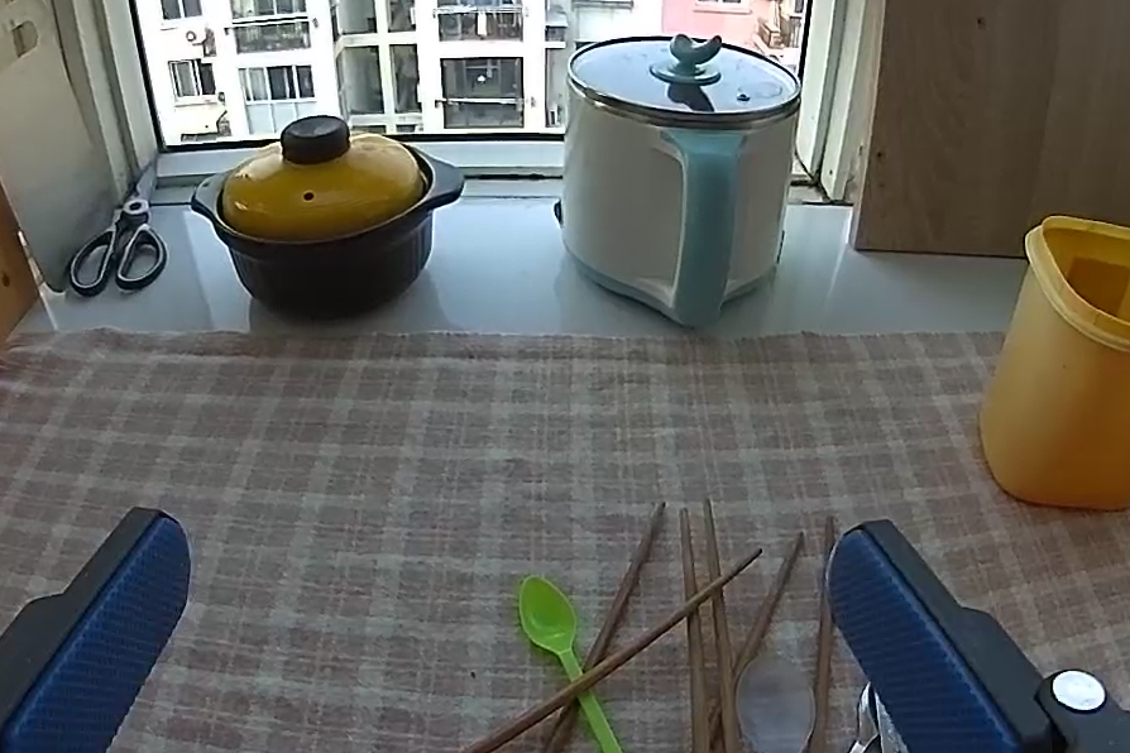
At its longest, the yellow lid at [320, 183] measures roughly 5.7 in.
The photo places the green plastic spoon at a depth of 13.6 in.
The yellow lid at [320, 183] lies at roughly 20.1 in from the camera.
